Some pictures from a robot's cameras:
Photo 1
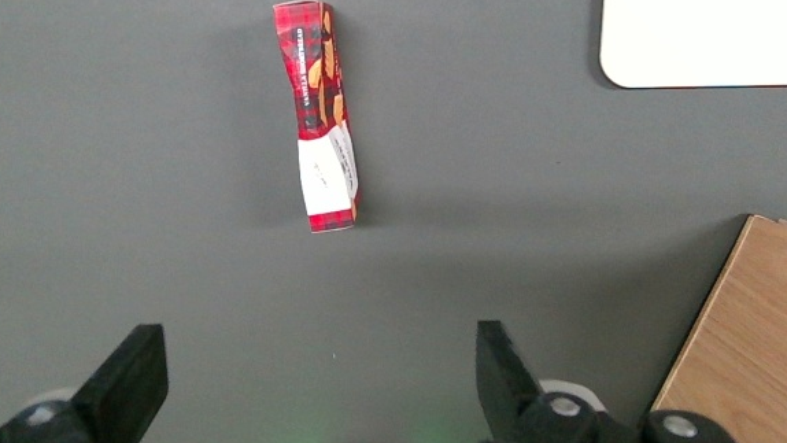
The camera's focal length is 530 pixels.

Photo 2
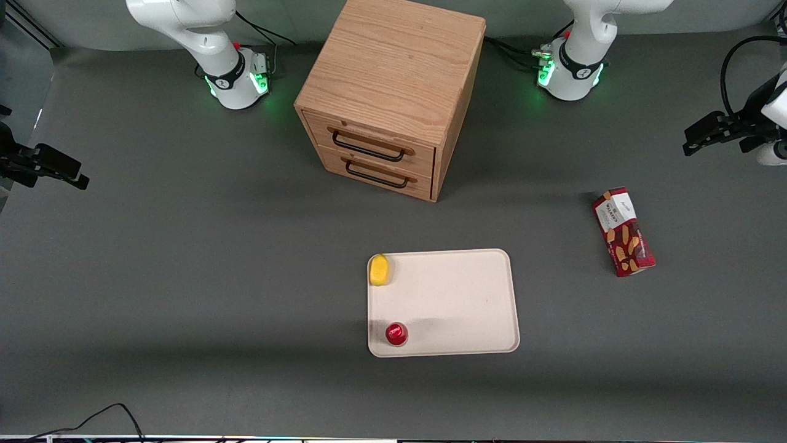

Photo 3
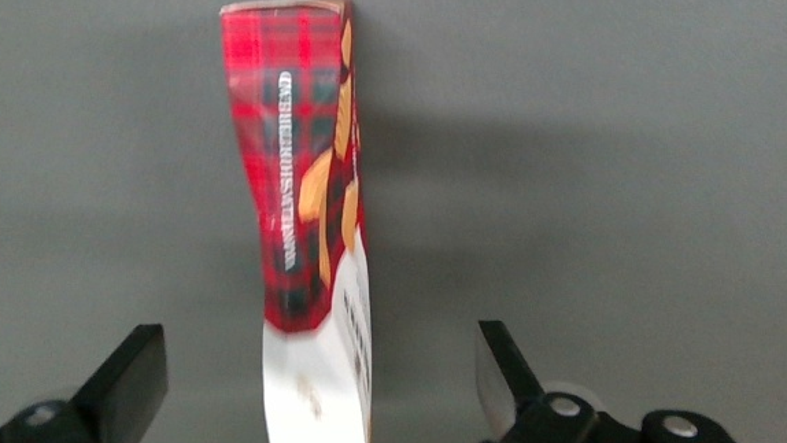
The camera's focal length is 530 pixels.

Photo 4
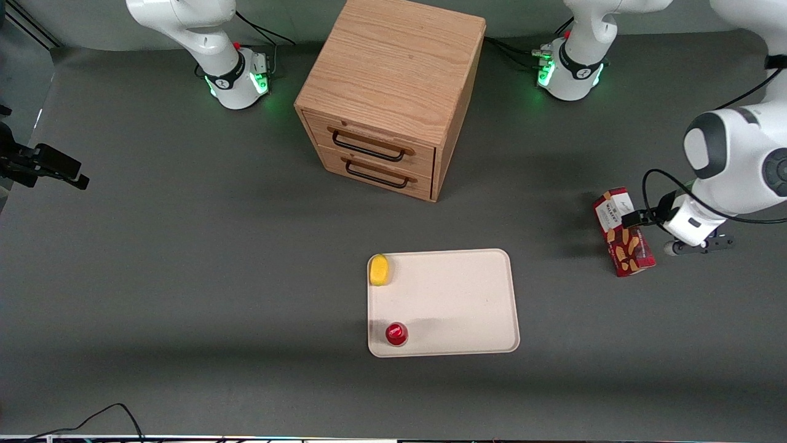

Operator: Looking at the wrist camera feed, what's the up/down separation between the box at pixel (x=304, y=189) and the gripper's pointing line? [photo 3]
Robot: Move 3.6 cm up.
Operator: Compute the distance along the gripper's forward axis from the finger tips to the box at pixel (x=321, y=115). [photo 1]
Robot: About 33.6 cm, forward only.
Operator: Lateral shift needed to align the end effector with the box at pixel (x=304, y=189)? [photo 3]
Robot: That's 0.6 cm to the left.
